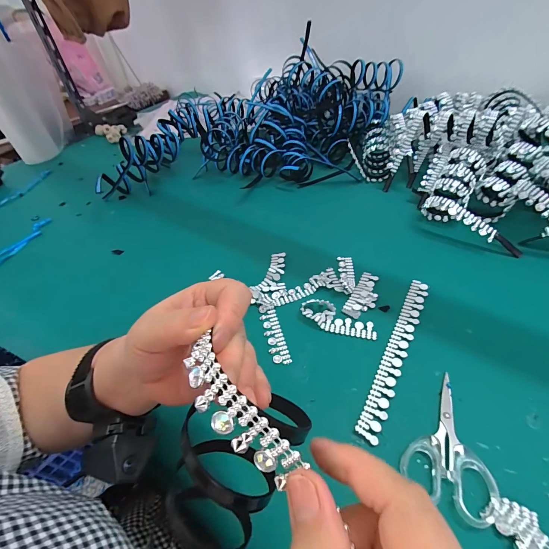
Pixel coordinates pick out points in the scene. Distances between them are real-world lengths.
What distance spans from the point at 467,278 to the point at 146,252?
0.54 metres

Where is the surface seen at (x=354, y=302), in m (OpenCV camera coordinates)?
(0.100, 0.035, 0.365)

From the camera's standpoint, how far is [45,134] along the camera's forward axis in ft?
2.70

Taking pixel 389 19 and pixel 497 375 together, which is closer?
pixel 497 375

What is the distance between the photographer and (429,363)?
0.31 metres

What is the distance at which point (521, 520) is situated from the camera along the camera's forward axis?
212 millimetres

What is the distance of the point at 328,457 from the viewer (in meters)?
0.12

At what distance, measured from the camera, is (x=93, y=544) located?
0.19 meters

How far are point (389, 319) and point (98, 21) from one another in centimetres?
90.3

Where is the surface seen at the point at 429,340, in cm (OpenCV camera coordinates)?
(17.1, 7.3, 32.5)

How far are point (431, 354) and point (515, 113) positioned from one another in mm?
398

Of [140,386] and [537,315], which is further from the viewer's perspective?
[537,315]

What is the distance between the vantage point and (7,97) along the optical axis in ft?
2.43

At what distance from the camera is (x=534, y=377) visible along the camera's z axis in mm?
292

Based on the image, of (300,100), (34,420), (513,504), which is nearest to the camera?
(513,504)

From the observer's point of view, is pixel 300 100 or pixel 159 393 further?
pixel 300 100

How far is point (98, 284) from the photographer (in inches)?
21.43

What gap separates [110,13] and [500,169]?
924mm

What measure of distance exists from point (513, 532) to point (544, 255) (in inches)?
13.29

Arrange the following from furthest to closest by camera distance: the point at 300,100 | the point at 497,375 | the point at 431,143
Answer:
the point at 300,100 > the point at 431,143 > the point at 497,375

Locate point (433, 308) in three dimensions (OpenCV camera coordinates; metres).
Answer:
(0.192, 0.041, 0.354)

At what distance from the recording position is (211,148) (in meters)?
0.63

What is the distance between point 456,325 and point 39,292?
64.4 centimetres
